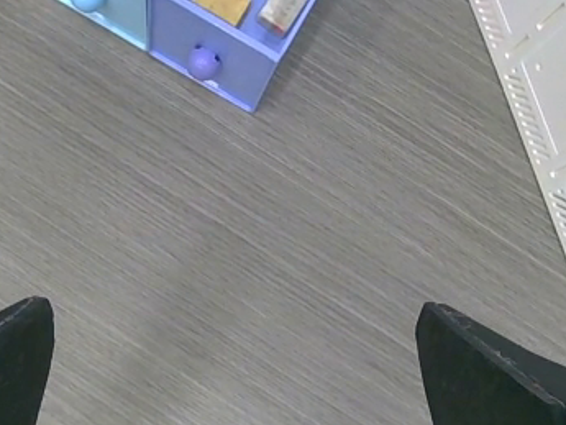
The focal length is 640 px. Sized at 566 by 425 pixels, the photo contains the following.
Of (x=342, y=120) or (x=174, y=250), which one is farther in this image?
(x=342, y=120)

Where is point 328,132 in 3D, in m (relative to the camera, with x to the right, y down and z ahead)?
(0.028, -0.049, 0.401)

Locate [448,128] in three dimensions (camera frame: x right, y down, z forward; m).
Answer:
(0.105, -0.053, 0.416)

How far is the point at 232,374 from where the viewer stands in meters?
0.358

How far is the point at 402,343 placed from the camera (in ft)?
1.246

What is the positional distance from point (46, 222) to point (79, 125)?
6.1cm

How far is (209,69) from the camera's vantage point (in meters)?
0.352

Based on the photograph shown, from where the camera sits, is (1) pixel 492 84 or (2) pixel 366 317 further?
(1) pixel 492 84

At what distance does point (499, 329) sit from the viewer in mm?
393

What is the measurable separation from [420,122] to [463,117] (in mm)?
29

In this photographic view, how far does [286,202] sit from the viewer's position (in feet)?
1.268

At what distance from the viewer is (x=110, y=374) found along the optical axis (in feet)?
1.136

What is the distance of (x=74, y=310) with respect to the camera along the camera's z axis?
350 mm

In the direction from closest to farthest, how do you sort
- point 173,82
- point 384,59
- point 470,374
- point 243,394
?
point 470,374 < point 243,394 < point 173,82 < point 384,59

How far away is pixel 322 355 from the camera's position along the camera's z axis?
1.214 feet

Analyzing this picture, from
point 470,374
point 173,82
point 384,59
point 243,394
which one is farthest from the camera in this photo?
point 384,59

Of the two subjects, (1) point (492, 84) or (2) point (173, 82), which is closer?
(2) point (173, 82)

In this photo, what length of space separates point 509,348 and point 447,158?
1.021 feet

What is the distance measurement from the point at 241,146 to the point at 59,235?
0.389 feet

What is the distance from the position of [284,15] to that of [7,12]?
168 mm

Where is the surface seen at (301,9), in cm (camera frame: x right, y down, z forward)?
(1.1, -12.5, 40.1)

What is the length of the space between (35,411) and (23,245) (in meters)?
0.240

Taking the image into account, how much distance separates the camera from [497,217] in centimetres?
40.8
